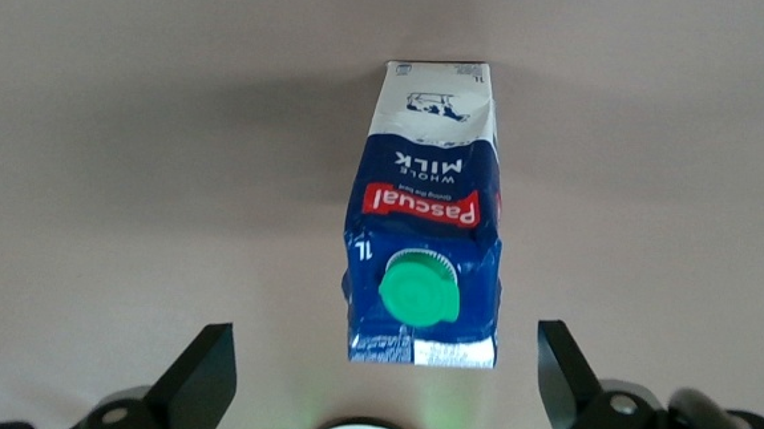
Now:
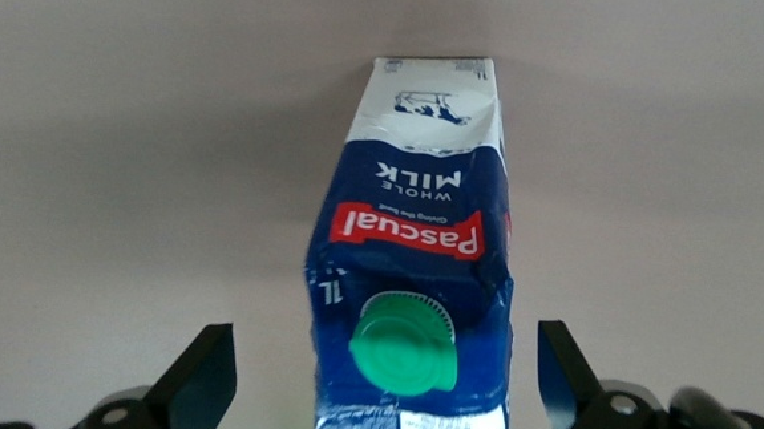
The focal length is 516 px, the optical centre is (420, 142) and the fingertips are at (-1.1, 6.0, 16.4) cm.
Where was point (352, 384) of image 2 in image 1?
[379, 320]
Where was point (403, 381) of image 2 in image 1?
[418, 316]
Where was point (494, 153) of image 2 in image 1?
[489, 145]
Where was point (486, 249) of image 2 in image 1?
[481, 219]
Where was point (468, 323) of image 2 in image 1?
[467, 273]
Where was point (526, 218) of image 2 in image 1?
[517, 200]
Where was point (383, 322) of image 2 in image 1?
[403, 272]
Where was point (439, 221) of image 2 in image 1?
[445, 198]
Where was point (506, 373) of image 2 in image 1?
[496, 313]
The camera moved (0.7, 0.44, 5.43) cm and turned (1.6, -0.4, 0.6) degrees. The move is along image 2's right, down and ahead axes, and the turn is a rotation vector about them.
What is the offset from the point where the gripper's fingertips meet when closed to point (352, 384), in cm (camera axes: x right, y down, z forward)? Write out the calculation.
Same point in image 1: (379, 320)
Lens distortion: small
Without the rotation = (379, 320) rotated by (-1.6, 0.4, -0.6) degrees = (384, 337)
Shift in y = 337 - 384 = -47 px
Pixels from centre = 337 - 142 = 195 px
Depth = (focal length * move down - pixels from centre * move ahead) / shift = (516 * 0.44 - 195 * 5.43) / (-47) = (227.04 - 1058.85) / (-47) = -831.81 / (-47) = 17.7 cm
Right of the camera = (x - centre x) * depth / focal length = (352 - 420) * 17.7 / 516 = -2.3 cm
Down from the camera = (y - centre y) * depth / focal length = (384 - 142) * 17.7 / 516 = 8.3 cm
Offset = (right, down, depth) - fingertips = (-2.3, 8.3, 17.7) - (-1.1, 6.0, 16.4) = (-1.2, 2.3, 1.3) cm
Would the fingertips close on that exact spot? no
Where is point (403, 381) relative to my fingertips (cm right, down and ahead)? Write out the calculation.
Same point in image 1: (418, 316)
Lens distortion: small
Without the rotation = (418, 316) rotated by (-1.6, 0.4, -0.6) degrees = (424, 332)
Shift in y = 332 - 381 = -49 px
Pixels from centre = 332 - 142 = 190 px
Depth = (focal length * move down - pixels from centre * move ahead) / shift = (516 * 0.44 - 190 * 5.43) / (-49) = (227.04 - 1031.7) / (-49) = -804.66 / (-49) = 16.4 cm
Right of the camera = (x - centre x) * depth / focal length = (403 - 420) * 16.4 / 516 = -0.5 cm
Down from the camera = (y - centre y) * depth / focal length = (381 - 142) * 16.4 / 516 = 7.6 cm
Offset = (right, down, depth) - fingertips = (-0.5, 7.6, 16.4) - (-1.1, 6.0, 16.4) = (0.6, 1.6, 0.0) cm
Would the fingertips close on that exact spot? maybe
